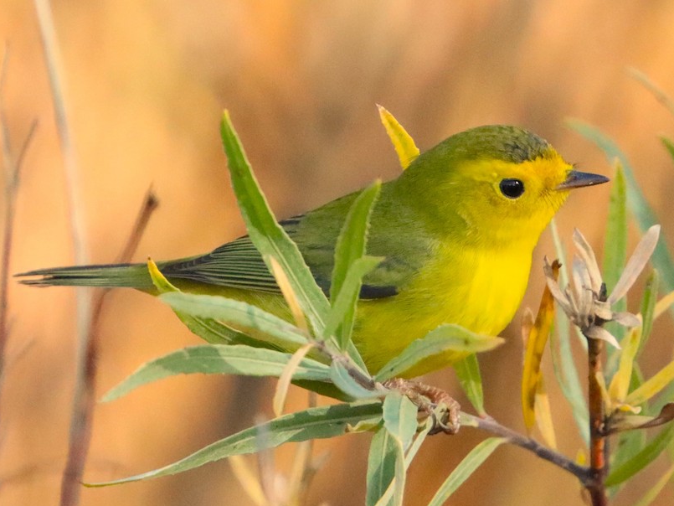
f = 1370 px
Q: depth of the bird
(1) 57.4 centimeters
(2) 27.7 centimeters
A: 2
Q: Assess if the spot at 537,24 is at a larger distance from the camera than the narrow green leaf seen at 660,261.
(1) No
(2) Yes
A: 2
Q: How far apart, point to point, are the spot at 619,91 and the bird seen at 419,245?
(1) 30.3 centimeters
(2) 9.1 centimeters
(3) 16.6 centimeters
(4) 5.0 centimeters
A: 2
Q: How far away from the viewer does the spot at 513,231 sit?
(1) 86.9 centimeters
(2) 152.9 centimeters
(3) 28.1 centimeters
(4) 49.4 centimeters
A: 3
Q: I'd like to know the distance between the spot at 513,231 and the narrow green leaf seen at 660,261.
(1) 5.3 centimeters
(2) 8.6 centimeters
(3) 14.1 centimeters
(4) 3.2 centimeters
A: 1
Q: What distance is the spot at 667,111 from the camera at?
(1) 7.1 centimeters
(2) 34.0 centimeters
(3) 15.5 centimeters
A: 2
